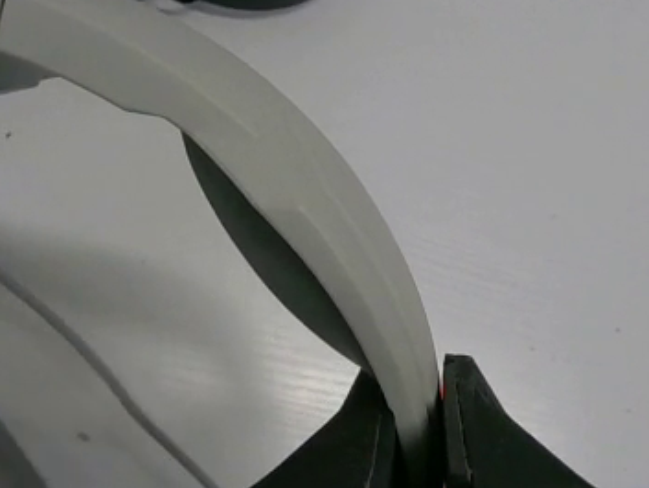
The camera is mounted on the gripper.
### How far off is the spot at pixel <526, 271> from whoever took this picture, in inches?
~15.0 inches.

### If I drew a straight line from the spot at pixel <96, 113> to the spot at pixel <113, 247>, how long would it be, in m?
~0.066 metres.

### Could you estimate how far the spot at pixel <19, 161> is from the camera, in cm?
~35.7 centimetres.

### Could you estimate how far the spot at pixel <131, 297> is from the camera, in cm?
~35.0 centimetres.

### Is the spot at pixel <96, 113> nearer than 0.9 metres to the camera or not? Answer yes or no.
Yes.

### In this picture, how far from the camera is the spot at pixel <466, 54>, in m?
~0.404 metres.

